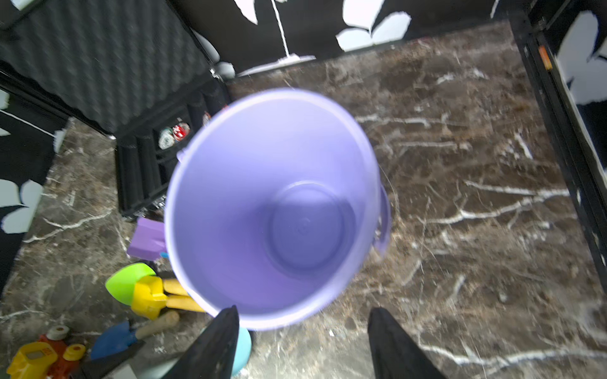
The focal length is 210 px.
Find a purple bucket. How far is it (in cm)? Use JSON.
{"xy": [277, 200], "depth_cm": 37.8}
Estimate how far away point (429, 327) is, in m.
0.28
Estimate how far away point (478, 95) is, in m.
0.35
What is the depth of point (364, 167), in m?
0.18
